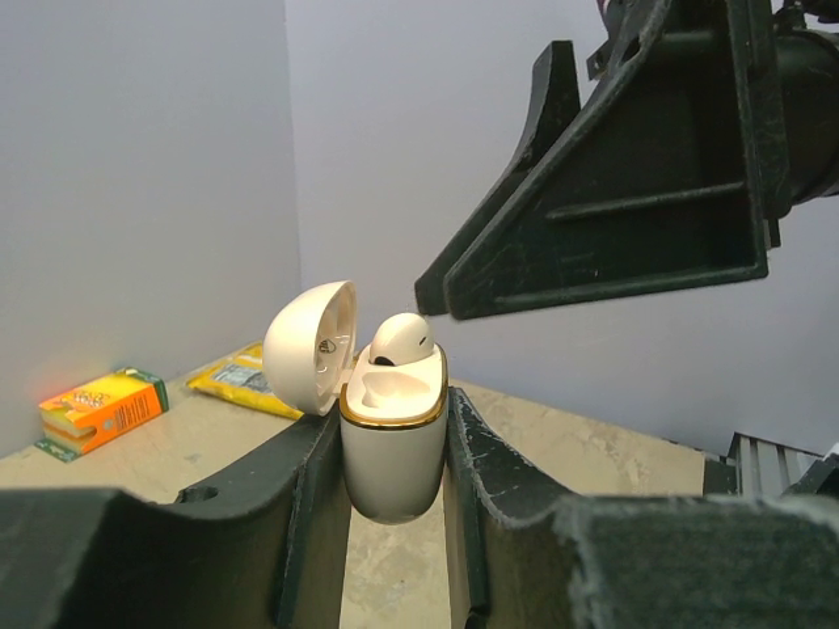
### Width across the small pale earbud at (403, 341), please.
15 mm.

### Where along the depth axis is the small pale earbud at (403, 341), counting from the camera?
124 mm.

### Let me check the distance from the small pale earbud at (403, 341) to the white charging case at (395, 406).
24 mm.

